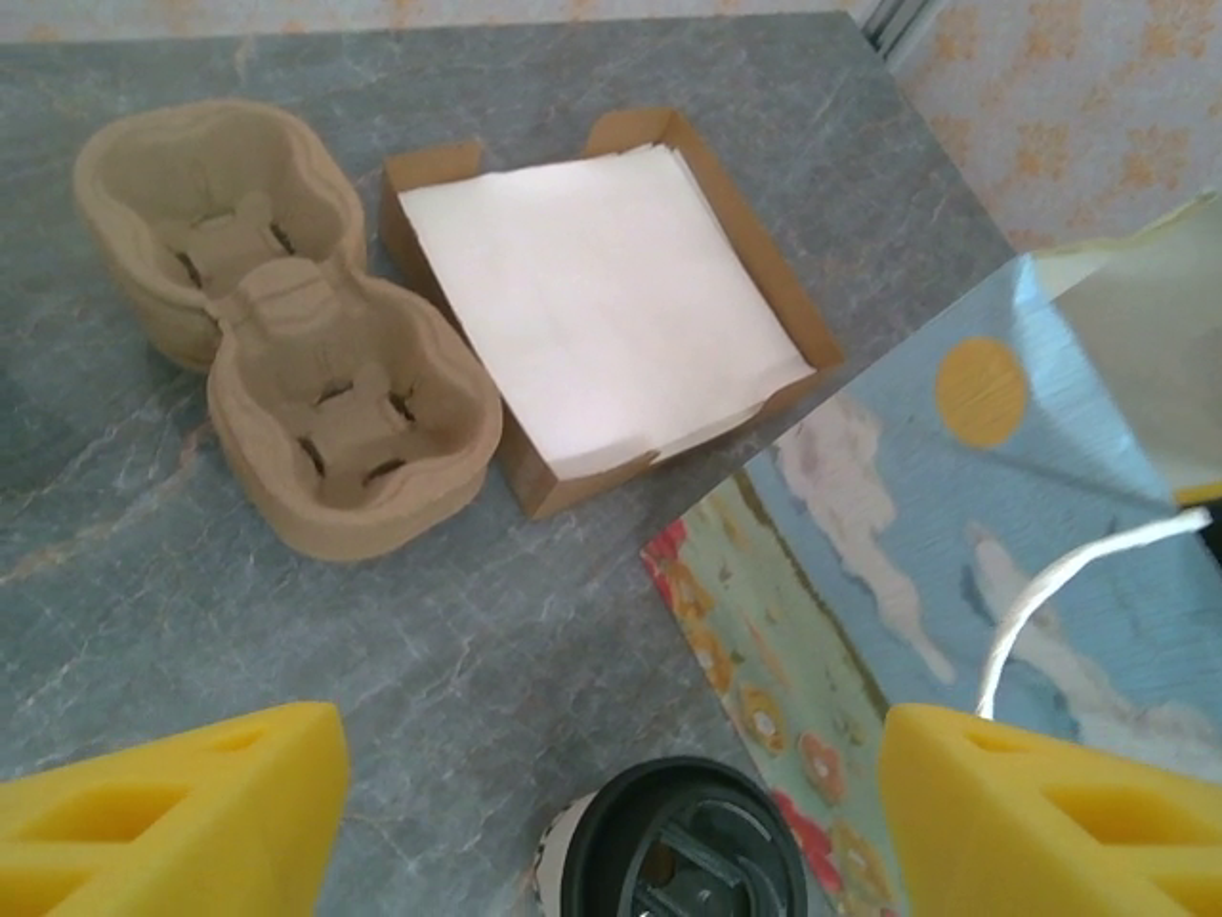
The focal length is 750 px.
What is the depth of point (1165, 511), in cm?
17.6
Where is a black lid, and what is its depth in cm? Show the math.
Location: (680, 839)
Edges: (573, 837), (791, 837)
Span in the image = 791 - 573 = 218 px
Actual span ≈ 7.7 cm
Depth = focal length * actual span / span in the image = 750 * 7.7 / 218 = 26.5 cm
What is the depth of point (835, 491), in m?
0.27
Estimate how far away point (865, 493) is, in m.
0.25
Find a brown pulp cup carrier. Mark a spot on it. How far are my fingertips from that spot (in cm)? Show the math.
Where the fingertips would meet: at (611, 738), depth ≈ 9.4 cm
Brown pulp cup carrier: at (354, 409), depth ≈ 34.8 cm
Ahead = object depth - fingertip depth = 34.8 - 9.4 = 25.4 cm
Right of the fingertips ≈ -11.6 cm
Down from the fingertips ≈ -5.8 cm
Straight-line distance = sqrt(ahead^2 + right^2 + down^2) = sqrt(25.4^2 + (-11.6)^2 + (-5.8)^2) = 28.5 cm
